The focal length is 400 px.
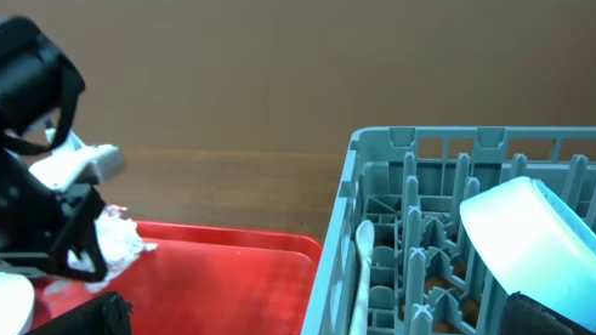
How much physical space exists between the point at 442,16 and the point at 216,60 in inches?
13.73

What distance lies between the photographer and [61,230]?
0.971 feet

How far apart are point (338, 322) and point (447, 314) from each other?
10.6 centimetres

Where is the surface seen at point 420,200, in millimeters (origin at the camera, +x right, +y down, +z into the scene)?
(146, 40, 461)

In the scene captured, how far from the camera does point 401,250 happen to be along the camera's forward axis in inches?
14.73

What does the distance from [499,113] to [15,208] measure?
580 millimetres

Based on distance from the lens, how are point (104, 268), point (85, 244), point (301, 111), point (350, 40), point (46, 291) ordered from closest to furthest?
point (85, 244) → point (104, 268) → point (46, 291) → point (350, 40) → point (301, 111)

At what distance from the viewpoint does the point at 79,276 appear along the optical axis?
33.7cm

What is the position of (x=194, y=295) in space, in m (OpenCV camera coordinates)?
(-0.097, 0.121, 0.376)

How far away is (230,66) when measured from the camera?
0.639 m

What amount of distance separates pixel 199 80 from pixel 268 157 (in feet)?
0.563

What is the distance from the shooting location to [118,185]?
620 millimetres

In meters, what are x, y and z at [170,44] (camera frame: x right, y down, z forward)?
(-0.207, -0.201, 0.649)

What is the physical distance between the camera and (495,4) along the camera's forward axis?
0.509 meters

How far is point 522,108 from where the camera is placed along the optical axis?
555mm

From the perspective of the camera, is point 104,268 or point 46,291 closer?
point 104,268

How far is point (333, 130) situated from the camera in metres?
0.641

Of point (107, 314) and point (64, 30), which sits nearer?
point (107, 314)

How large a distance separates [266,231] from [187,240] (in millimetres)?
95

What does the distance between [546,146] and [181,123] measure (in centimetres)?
56.2

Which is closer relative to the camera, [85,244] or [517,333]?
[517,333]

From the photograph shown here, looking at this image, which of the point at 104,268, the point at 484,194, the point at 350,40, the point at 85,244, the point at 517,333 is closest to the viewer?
the point at 517,333

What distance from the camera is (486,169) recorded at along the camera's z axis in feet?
1.434
